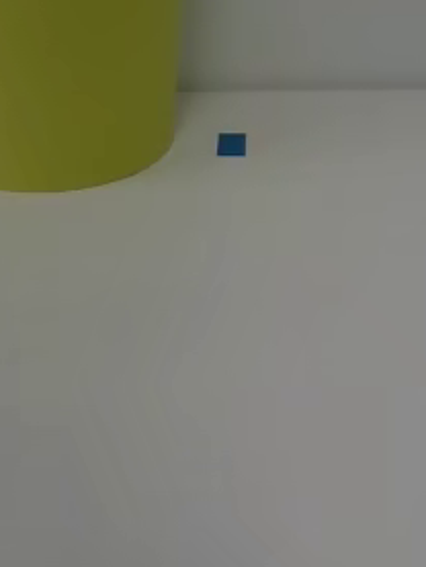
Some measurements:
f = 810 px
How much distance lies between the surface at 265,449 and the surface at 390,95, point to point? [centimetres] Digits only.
41.1
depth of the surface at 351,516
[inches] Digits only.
10.9
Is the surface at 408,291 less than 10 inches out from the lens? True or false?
false
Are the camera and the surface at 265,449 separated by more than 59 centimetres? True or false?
false
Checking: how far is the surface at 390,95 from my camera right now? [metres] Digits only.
0.644
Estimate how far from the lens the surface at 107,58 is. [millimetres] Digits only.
468
